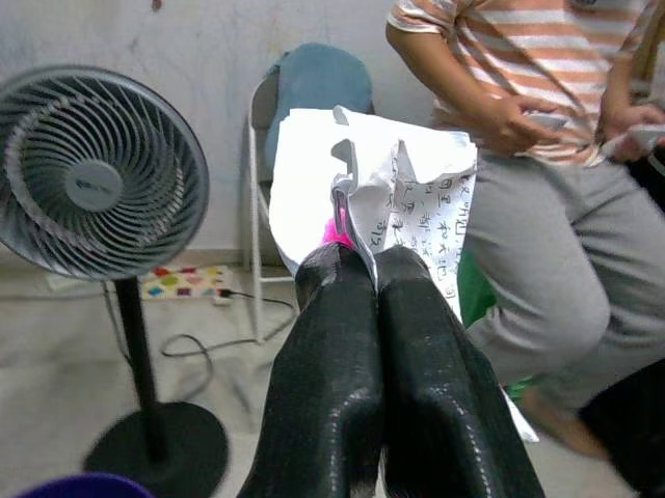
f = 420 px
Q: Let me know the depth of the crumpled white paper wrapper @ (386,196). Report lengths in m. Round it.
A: 0.11 metres
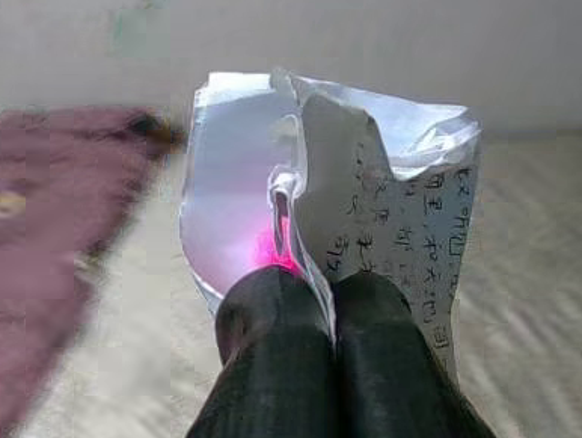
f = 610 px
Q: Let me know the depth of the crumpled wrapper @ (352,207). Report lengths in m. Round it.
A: 0.12 metres
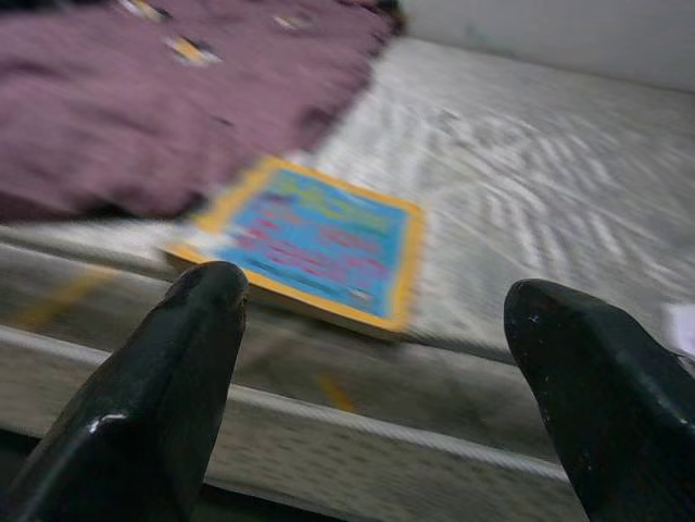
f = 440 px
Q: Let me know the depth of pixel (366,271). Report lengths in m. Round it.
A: 0.32 metres
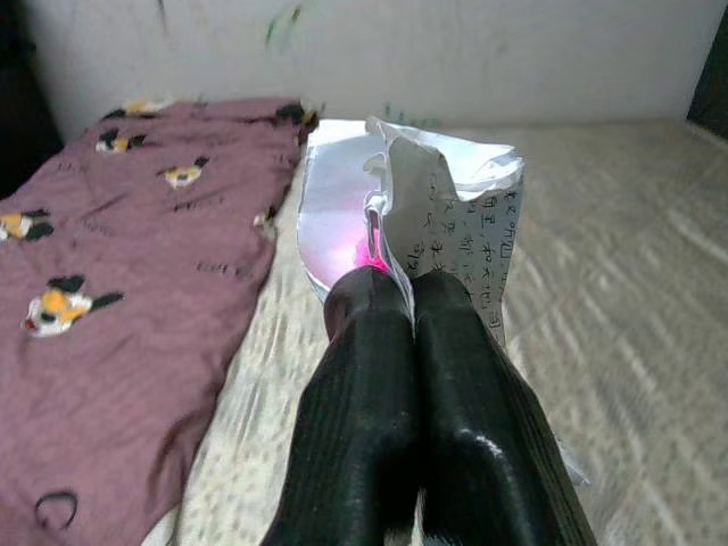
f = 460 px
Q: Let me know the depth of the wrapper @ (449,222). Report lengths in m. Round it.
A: 0.12 metres
